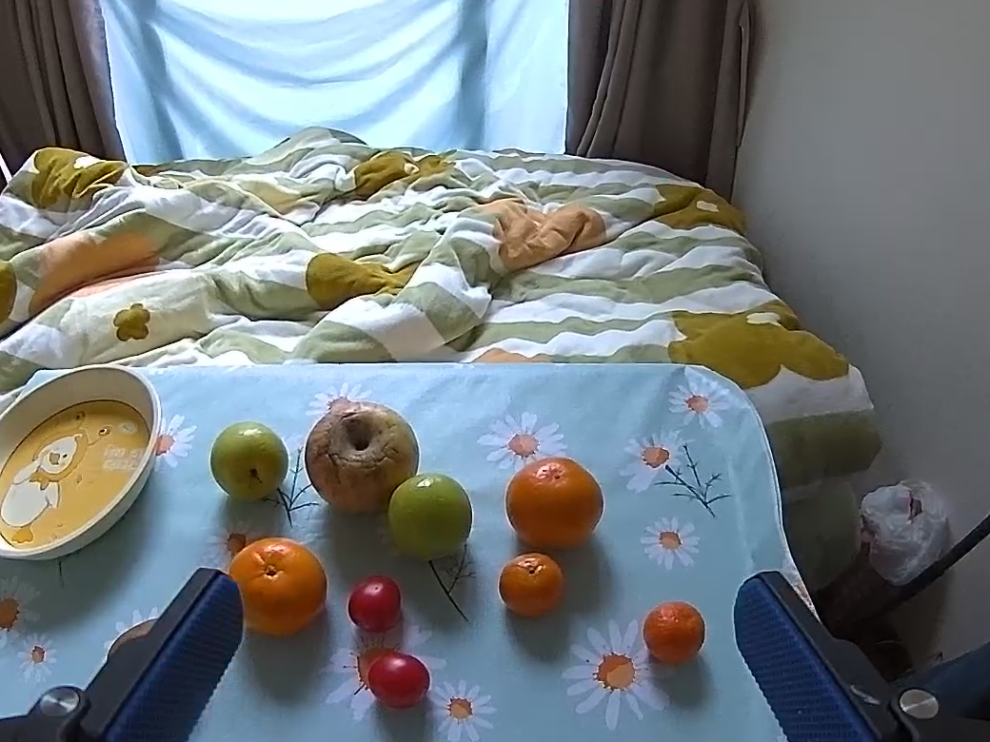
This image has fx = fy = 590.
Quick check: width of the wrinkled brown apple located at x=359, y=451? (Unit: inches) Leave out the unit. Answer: 2.5
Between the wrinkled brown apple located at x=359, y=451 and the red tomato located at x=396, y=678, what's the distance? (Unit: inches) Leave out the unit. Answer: 5.5
